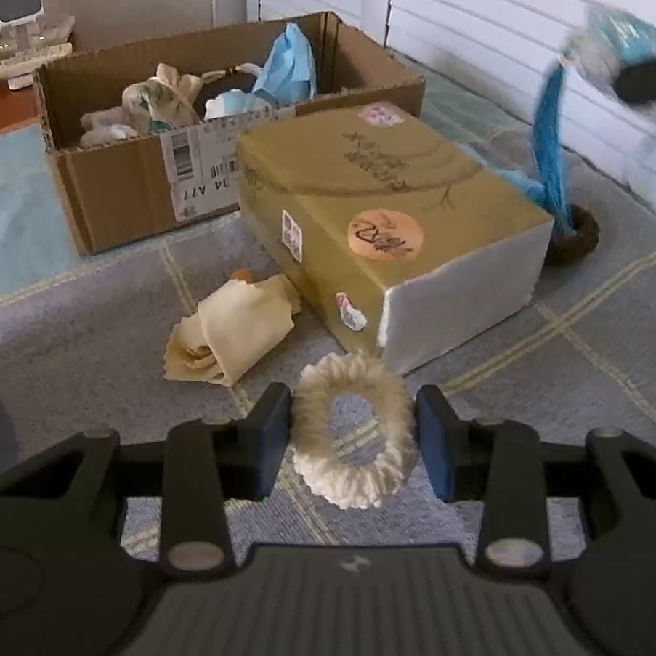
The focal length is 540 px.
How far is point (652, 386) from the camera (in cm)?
23.1
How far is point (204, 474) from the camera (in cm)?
7.9
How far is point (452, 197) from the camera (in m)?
0.230
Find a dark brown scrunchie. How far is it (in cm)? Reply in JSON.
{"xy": [576, 235], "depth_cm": 28.5}
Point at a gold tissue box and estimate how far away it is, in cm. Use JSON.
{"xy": [398, 231], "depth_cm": 21.0}
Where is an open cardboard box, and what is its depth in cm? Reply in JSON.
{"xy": [129, 173], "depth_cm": 25.3}
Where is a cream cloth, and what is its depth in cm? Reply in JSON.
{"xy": [231, 336], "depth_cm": 21.1}
